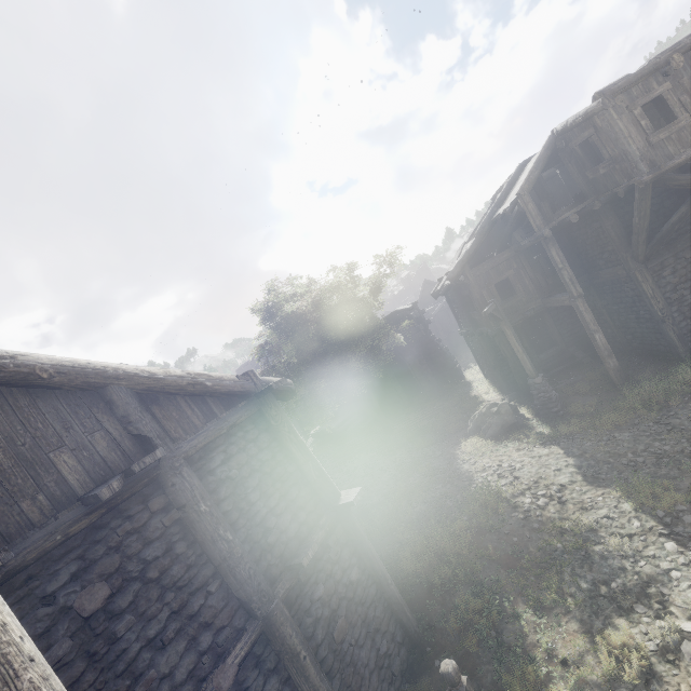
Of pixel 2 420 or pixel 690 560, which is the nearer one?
pixel 2 420

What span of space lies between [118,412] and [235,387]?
2117 mm

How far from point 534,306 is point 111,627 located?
1707cm

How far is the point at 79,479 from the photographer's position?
181 inches

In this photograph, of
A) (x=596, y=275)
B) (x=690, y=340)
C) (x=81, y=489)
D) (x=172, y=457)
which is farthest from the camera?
(x=596, y=275)

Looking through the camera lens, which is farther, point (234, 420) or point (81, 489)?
point (234, 420)

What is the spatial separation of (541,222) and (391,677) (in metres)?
14.4

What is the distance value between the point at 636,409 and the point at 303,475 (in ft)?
35.7

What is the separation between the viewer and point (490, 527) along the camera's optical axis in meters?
9.30

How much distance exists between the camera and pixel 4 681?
210cm

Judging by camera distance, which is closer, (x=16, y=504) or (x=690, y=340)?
(x=16, y=504)

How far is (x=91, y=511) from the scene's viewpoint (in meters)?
4.44

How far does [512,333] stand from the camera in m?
13.8

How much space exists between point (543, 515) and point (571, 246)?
39.4 feet

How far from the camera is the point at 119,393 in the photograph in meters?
5.31

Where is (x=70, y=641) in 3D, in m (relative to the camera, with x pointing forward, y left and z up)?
(3.88, 3.08, -3.33)

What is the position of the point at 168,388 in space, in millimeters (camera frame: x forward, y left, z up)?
(5938, 3034, -733)

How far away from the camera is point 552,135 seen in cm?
1300

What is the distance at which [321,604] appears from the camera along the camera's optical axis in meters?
6.27

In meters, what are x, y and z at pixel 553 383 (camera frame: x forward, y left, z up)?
(16.23, -9.77, -1.80)

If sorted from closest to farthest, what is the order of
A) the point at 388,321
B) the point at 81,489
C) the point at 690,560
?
1. the point at 81,489
2. the point at 690,560
3. the point at 388,321

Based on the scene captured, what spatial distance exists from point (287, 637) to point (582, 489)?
8214 mm

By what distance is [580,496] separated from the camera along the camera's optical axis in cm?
908
